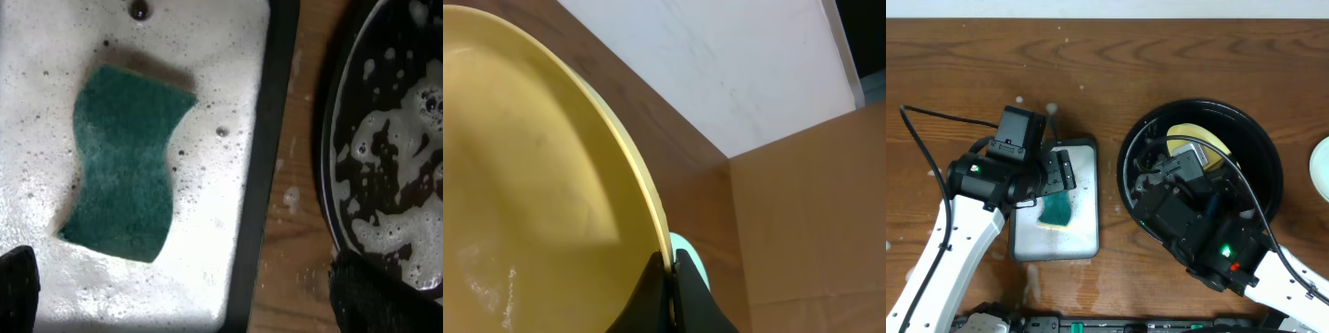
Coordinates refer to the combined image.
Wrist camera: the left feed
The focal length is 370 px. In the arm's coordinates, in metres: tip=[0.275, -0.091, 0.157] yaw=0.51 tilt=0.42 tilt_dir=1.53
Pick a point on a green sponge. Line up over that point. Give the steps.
Green sponge: pixel (129, 160)
Going straight down, the gripper lands at: (133, 169)
Error right in the picture ≈ -0.003 m
Error up in the picture ≈ 0.005 m
Picture right, in the arm's axes = (cos(yaw), sin(yaw)) = (cos(0.51), sin(0.51)) = (0.873, 0.488)
Picture up, in the arm's axes = (-sin(yaw), cos(yaw)) = (-0.488, 0.873)
Move = error right × picture right + error up × picture up = -0.003 × (0.873, 0.488) + 0.005 × (-0.488, 0.873) = (-0.005, 0.003) m
Target = tip + move = (0.275, -0.091) + (-0.005, 0.003) = (0.270, -0.088) m
Distance to move = √((-0.005)² + 0.003²) = 0.006 m
Lined up before moving (within 0.02 m)? 0.006 < 0.02, so yes
